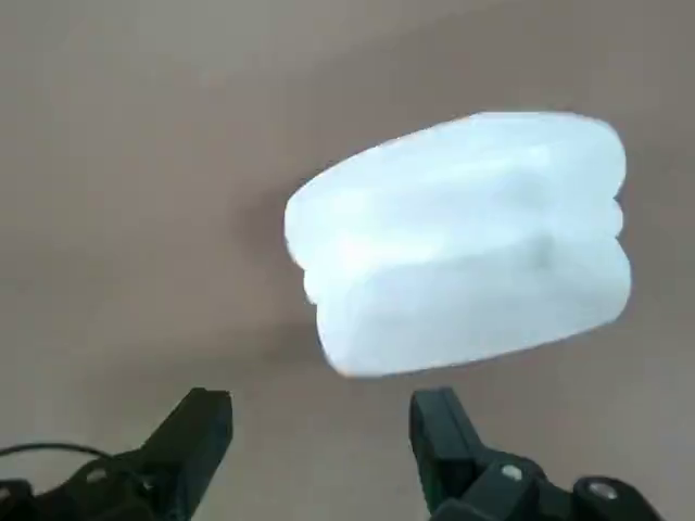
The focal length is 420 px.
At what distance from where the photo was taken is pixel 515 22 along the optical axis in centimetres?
18.7

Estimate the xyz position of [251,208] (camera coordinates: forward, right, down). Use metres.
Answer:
(0.225, -0.053, -0.030)

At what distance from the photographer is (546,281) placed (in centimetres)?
19.9

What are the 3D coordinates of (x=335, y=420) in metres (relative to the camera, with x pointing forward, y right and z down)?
(0.283, -0.011, 0.105)

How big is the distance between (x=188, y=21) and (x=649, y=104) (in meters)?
0.220

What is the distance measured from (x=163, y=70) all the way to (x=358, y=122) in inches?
3.79

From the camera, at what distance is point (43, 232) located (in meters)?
0.233

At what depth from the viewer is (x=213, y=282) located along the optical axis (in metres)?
0.244

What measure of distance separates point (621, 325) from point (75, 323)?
33.2 cm

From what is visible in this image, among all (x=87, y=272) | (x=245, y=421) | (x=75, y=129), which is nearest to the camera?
(x=75, y=129)

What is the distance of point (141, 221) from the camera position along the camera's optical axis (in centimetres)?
22.9

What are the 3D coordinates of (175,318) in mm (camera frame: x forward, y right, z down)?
(254, -106, 32)

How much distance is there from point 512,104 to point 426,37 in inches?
2.05

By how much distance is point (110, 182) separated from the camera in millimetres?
221

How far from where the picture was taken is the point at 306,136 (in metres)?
0.209

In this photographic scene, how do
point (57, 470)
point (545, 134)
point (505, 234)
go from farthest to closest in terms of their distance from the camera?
point (57, 470)
point (505, 234)
point (545, 134)

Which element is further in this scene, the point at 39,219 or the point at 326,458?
the point at 326,458

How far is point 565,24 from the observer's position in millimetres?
187

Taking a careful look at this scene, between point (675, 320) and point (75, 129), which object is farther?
point (675, 320)

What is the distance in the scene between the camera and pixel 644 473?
0.976 feet

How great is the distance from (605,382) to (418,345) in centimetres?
14.6

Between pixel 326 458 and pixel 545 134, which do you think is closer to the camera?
pixel 545 134

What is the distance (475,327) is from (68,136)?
0.741ft
